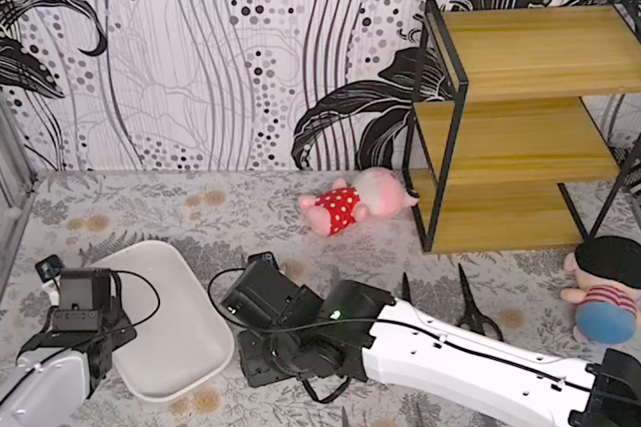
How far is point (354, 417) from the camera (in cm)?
92.9
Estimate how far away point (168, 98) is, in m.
1.152
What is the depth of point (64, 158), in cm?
125.4
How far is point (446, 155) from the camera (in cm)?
93.0
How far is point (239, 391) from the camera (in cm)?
95.6
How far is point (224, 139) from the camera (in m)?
1.223
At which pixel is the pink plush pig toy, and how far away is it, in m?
(377, 192), 1.118 m
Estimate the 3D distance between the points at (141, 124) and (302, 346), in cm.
73.0
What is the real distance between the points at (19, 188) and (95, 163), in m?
0.160
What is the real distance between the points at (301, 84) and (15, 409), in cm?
77.0
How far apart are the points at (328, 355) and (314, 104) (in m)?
0.692
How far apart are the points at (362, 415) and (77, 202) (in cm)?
65.8
